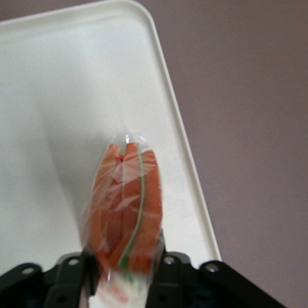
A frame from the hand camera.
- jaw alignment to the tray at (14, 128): left 12.0 cm and up 6.7 cm
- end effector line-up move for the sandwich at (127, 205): left 0.0 cm and up 2.7 cm
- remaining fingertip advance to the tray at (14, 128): 9.7 cm
